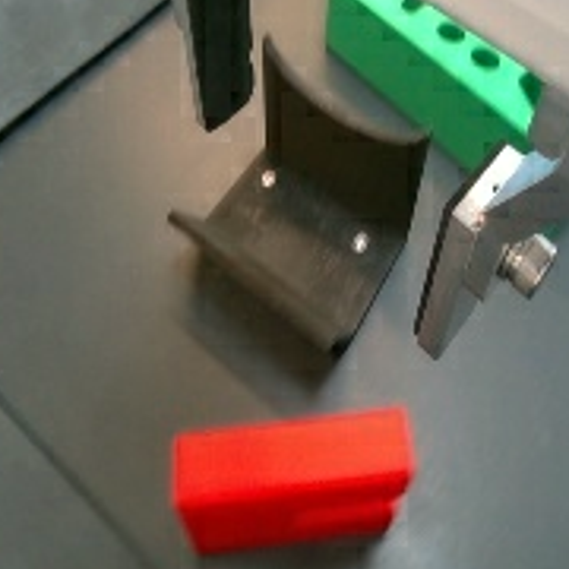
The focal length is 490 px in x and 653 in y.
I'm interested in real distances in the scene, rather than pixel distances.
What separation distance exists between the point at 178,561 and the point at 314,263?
0.156m

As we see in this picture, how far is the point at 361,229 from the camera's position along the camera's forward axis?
13.28 inches

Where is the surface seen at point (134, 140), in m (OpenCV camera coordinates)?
(-0.116, -0.084, 0.387)

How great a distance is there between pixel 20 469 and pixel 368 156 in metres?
0.238

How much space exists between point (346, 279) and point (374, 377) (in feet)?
0.172

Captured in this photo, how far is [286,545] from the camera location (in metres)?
0.253

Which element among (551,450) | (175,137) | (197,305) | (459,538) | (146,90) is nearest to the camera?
(459,538)

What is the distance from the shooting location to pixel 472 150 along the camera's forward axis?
0.359 meters

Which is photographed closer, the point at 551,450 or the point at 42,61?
the point at 551,450

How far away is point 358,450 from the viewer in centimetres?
20.9

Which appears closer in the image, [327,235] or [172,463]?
[172,463]

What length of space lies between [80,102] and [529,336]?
364 millimetres

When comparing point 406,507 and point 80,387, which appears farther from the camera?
point 80,387

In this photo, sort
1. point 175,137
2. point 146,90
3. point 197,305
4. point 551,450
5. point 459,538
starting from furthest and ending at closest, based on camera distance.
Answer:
point 146,90 → point 175,137 → point 197,305 → point 551,450 → point 459,538

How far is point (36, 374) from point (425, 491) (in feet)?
0.760

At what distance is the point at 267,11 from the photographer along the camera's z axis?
0.466 m

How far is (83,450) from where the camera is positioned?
27.6cm

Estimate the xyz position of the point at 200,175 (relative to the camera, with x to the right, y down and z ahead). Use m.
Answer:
(-0.062, -0.061, 0.370)

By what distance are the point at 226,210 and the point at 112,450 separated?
0.140 meters

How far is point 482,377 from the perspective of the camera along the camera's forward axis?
0.295 metres

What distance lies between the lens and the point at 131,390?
0.960 feet

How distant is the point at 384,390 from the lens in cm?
29.2

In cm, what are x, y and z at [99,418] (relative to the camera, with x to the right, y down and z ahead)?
(-10.6, 5.8, 28.4)
